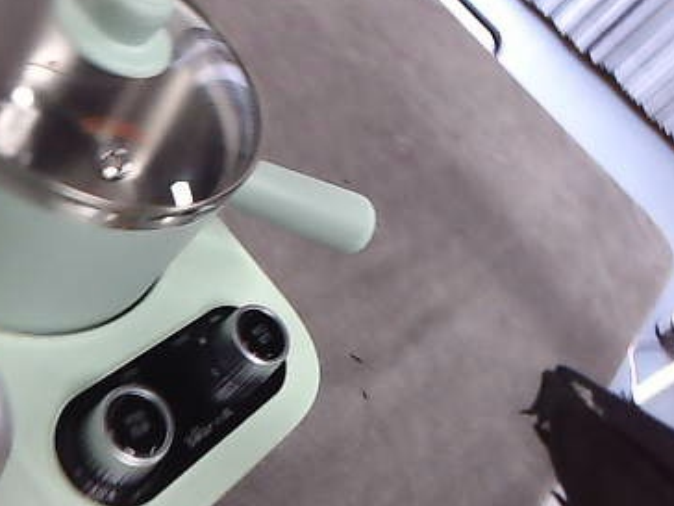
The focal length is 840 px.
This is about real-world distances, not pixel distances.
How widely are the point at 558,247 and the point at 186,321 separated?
46.0cm

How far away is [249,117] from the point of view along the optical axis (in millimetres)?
370

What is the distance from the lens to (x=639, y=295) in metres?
0.80

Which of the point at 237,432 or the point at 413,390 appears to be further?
the point at 413,390

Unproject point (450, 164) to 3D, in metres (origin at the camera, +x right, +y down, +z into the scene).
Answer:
(0.100, -0.079, 0.748)

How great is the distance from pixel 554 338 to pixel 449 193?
0.466 feet

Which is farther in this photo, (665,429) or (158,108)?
(158,108)

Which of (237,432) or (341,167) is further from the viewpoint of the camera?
(341,167)

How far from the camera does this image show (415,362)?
570 mm

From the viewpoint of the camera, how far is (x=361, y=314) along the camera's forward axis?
566 mm

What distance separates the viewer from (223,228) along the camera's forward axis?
451mm

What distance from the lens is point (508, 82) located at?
92.3 centimetres

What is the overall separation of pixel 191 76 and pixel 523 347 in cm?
38.5

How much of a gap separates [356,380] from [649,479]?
0.43 m

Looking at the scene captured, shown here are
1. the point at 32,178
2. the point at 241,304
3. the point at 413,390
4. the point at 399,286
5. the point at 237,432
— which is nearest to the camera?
the point at 32,178

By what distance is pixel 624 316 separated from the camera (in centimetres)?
76.7

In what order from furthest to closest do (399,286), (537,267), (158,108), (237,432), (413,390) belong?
(537,267) → (399,286) → (413,390) → (237,432) → (158,108)

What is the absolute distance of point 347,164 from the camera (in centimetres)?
65.7

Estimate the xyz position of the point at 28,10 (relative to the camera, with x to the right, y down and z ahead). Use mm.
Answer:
(-126, -99, 330)

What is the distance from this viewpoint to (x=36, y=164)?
28.4cm

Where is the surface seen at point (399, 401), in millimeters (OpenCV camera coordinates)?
(38, 92, 539)

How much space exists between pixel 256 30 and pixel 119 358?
1.320 ft

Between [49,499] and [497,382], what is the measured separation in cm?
38.7
